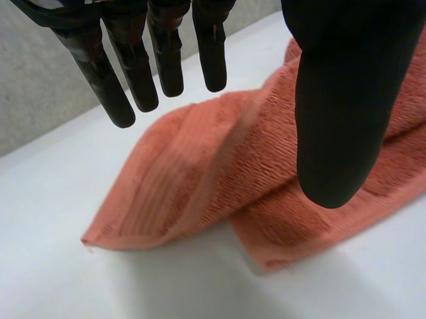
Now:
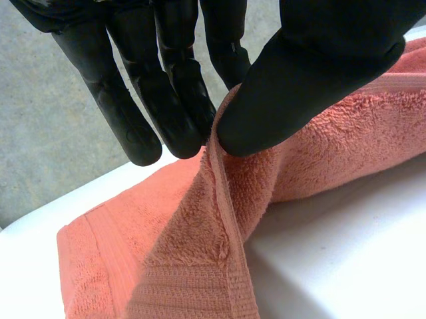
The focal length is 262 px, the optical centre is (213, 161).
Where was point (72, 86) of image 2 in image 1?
out of view
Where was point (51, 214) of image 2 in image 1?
out of view
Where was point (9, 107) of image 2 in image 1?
out of view
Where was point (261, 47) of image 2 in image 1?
hidden
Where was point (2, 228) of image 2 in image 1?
out of view
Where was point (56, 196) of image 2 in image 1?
out of view
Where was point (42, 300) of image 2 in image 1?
out of view
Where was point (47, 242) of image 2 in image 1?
out of view
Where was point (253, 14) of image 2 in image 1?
out of view
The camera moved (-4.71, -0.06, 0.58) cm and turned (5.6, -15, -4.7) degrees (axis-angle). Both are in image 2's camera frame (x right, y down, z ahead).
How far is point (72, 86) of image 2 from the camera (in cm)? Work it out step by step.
In image 1: out of view, so can't triangulate
Depth ≈ 59.1 cm
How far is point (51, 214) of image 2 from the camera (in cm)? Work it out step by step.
In image 1: out of view, so can't triangulate
Depth ≈ 50.5 cm
